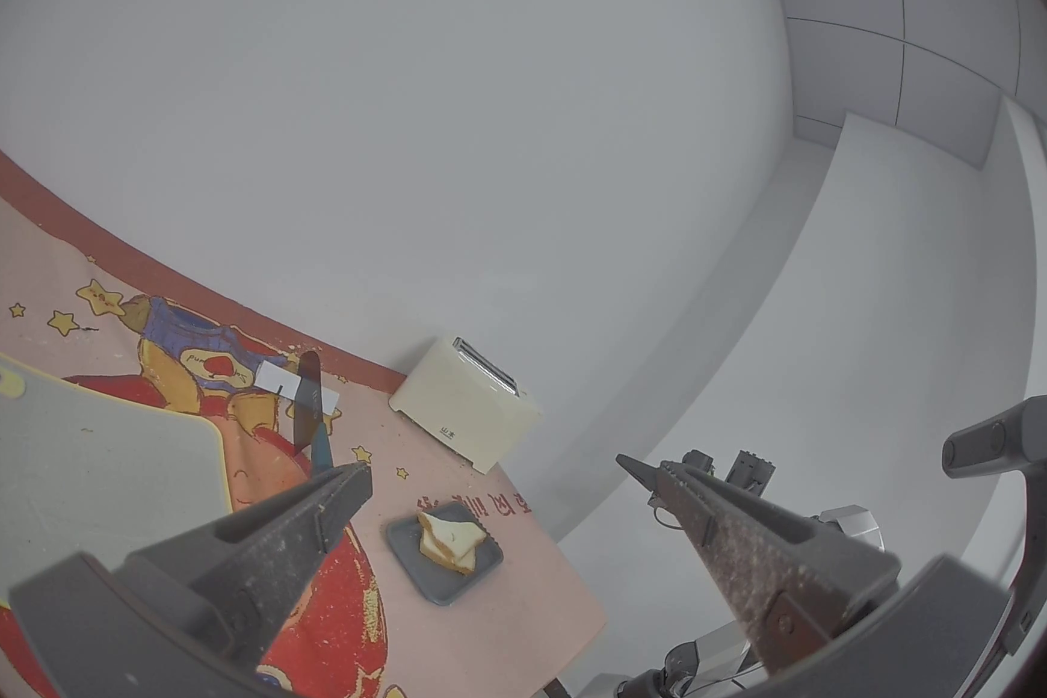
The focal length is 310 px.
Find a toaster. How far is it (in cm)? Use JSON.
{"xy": [457, 395], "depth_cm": 53.0}
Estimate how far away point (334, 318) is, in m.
0.53
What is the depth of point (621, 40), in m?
0.51
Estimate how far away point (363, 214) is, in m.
0.47
